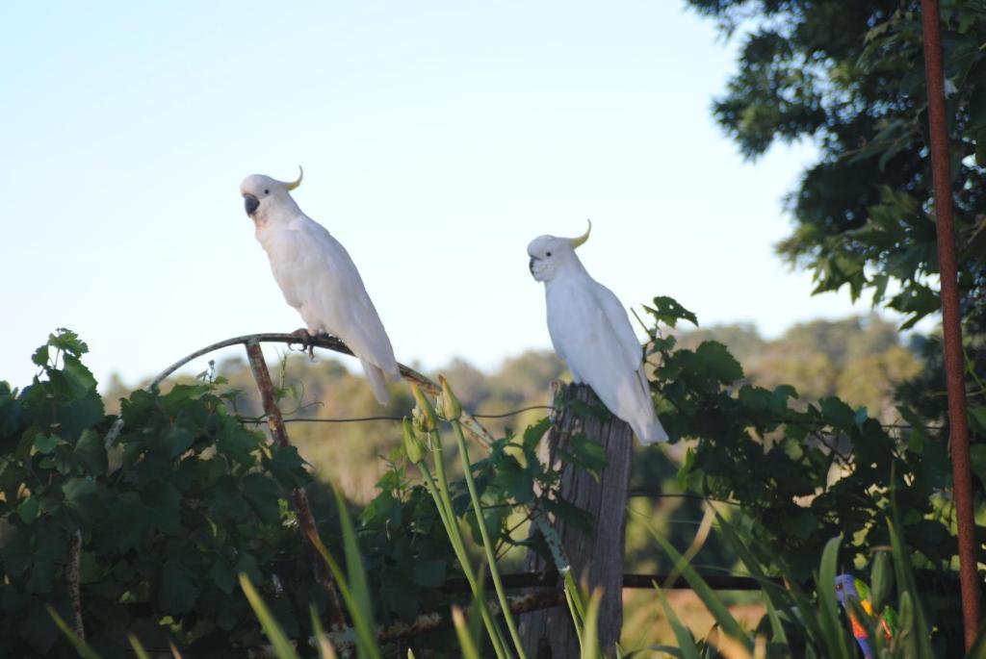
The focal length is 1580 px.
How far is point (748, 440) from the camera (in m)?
3.185
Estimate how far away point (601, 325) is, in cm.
311.7
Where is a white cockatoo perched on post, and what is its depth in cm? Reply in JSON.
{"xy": [319, 277], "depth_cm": 312.0}
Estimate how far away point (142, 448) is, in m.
2.304
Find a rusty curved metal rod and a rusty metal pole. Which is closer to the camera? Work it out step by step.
Rusty curved metal rod: at (325, 343), depth ~ 290.7 cm
Rusty metal pole: at (296, 493), depth ~ 237.4 cm
Compare the depths: 237.4 < 290.7
Answer: rusty metal pole
